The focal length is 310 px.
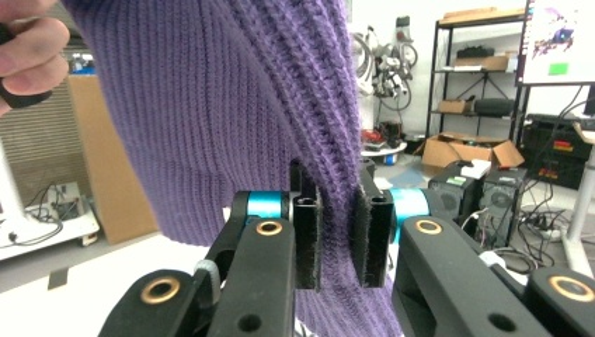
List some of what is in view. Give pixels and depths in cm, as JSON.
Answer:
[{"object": "ribbed purple knit", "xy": [337, 211], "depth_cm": 9.2}]

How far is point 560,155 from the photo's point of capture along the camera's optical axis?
2.198 m

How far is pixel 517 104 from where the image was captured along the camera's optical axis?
8.013ft

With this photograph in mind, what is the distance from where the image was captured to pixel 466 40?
280.7 cm

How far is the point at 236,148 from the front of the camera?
0.134 m

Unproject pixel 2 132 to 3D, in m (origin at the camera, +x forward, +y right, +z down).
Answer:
(2.004, -1.953, -0.232)

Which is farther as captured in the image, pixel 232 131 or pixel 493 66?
pixel 493 66

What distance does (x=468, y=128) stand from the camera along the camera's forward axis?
2948 mm

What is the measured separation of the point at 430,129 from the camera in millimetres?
3117

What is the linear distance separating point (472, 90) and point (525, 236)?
5.748ft

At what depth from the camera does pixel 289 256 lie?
2.43 inches

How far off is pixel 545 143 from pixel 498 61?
0.749 meters

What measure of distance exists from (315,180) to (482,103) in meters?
2.995

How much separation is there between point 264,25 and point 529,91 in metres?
3.159

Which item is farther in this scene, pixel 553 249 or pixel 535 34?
pixel 553 249

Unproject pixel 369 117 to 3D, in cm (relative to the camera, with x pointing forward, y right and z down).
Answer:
(313.0, 74.0, -51.8)

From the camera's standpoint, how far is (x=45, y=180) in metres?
2.161

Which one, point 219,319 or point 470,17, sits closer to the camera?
point 219,319
